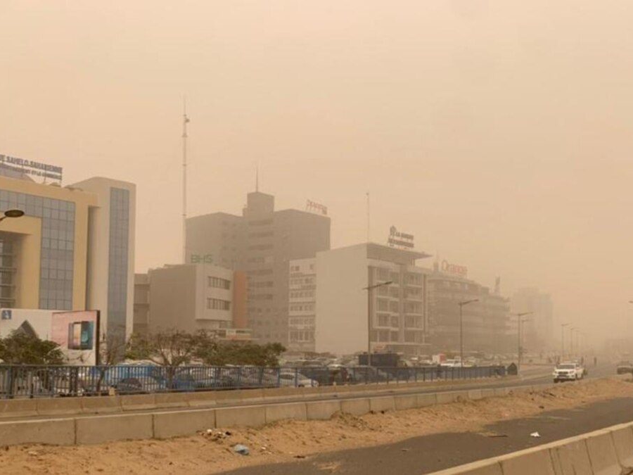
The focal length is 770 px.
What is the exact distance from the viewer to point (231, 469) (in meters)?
15.2

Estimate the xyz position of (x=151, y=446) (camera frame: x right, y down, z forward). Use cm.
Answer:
(-344, 437, 1614)

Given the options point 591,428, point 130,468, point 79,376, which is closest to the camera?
point 130,468

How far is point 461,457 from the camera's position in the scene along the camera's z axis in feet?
55.6

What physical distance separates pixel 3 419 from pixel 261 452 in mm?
9050

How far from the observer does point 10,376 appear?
2795 centimetres

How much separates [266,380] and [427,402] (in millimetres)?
14484

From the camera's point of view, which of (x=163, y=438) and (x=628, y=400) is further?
(x=628, y=400)

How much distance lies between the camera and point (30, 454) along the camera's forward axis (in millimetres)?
14006

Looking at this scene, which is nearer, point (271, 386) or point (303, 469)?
point (303, 469)

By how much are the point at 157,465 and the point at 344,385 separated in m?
32.9

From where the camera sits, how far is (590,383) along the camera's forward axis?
54.0 metres

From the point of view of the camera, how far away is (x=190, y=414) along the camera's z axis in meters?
17.9

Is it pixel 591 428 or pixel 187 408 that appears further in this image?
pixel 187 408

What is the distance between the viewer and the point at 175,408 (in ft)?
101

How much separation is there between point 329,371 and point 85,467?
36.2m

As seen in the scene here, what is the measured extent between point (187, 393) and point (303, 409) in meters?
13.3

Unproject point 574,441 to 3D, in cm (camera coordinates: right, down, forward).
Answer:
(380, 301, 1129)

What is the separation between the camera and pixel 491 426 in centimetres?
2526

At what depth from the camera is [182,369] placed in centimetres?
3646

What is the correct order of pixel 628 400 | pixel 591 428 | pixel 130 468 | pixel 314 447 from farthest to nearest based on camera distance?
pixel 628 400 → pixel 591 428 → pixel 314 447 → pixel 130 468

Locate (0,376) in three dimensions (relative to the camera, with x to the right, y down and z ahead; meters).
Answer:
(-11.30, 4.98, 27.72)

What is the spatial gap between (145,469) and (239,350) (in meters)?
50.6
